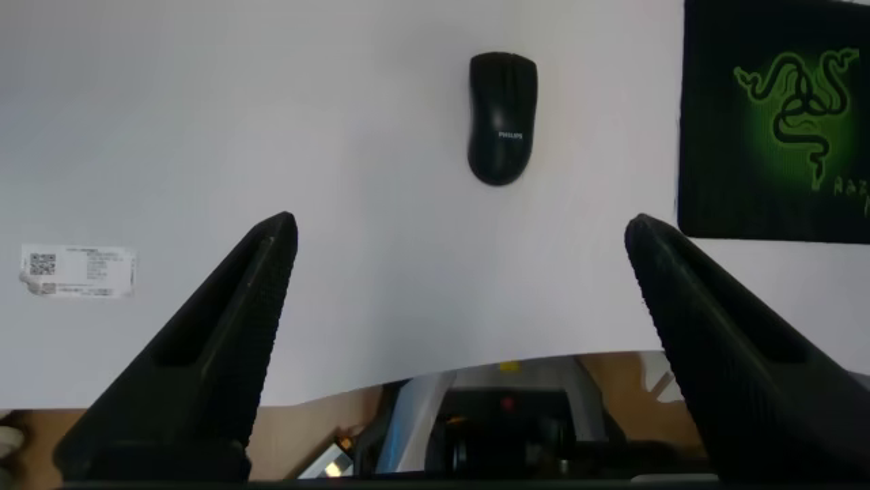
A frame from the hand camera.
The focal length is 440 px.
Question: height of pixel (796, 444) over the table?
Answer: approx. 319 mm

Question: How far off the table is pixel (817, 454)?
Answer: approx. 322 mm

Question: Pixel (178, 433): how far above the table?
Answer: approx. 305 mm

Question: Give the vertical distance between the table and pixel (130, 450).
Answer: approx. 307 mm

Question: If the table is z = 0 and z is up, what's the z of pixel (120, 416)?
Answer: approx. 302 mm

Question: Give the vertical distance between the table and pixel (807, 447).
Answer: approx. 320 mm

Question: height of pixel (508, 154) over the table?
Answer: approx. 28 mm

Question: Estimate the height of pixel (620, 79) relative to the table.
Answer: approx. 0 mm

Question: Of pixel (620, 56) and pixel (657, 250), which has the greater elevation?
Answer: pixel (657, 250)

